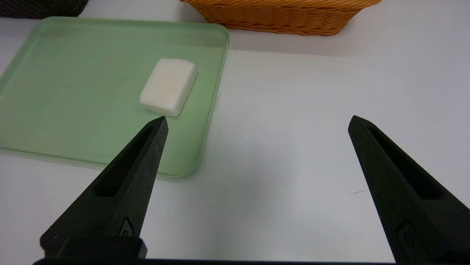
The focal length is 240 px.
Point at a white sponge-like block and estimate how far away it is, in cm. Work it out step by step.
Location: (168, 86)
Opposite edges: (156, 112), (180, 59)
Apparent size = √((180 − 156)² + (112 − 59)²) = 58 px
True size ≈ 8.8 cm
Depth = focal length × true size ÷ apparent size = 240 × 8.8 ÷ 58 = 36.4 cm
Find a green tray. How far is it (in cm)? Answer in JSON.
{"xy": [73, 88], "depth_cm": 39.2}
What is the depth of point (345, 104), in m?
0.334
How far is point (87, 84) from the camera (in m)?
0.394
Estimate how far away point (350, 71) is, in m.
0.355
